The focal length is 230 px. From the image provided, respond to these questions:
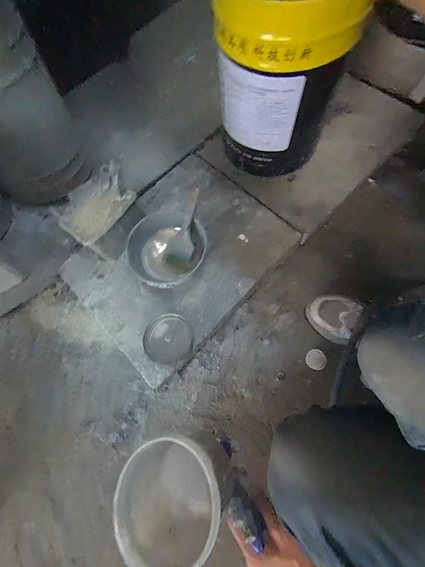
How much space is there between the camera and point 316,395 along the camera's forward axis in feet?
1.68

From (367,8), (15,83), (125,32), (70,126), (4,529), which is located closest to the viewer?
(367,8)

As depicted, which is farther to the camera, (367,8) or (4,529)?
(4,529)

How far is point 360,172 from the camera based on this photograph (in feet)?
2.09

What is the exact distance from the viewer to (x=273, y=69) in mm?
388

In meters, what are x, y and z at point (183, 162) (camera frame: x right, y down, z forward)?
(-0.083, -0.341, 0.662)

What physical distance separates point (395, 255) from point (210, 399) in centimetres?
57.5

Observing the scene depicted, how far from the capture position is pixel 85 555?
0.45 meters

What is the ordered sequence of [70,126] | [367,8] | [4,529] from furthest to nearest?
[70,126]
[4,529]
[367,8]

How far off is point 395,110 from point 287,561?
3.216 feet

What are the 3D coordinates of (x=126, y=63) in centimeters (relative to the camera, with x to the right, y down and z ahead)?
(-29.0, -74.3, 79.2)

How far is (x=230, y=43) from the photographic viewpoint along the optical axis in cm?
39.3

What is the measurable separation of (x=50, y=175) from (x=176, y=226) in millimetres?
418

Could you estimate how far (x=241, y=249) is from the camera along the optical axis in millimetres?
566

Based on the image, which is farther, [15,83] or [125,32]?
[125,32]

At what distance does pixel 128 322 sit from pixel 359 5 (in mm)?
648

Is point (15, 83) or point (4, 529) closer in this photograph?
point (4, 529)

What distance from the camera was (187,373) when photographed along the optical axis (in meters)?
0.55

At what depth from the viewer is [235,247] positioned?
56.9 cm

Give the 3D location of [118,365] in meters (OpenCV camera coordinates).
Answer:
(-0.225, 0.197, 0.562)

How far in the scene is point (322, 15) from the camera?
1.071ft

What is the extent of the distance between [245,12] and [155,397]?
28.17 inches

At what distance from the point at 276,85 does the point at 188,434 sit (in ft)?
2.30
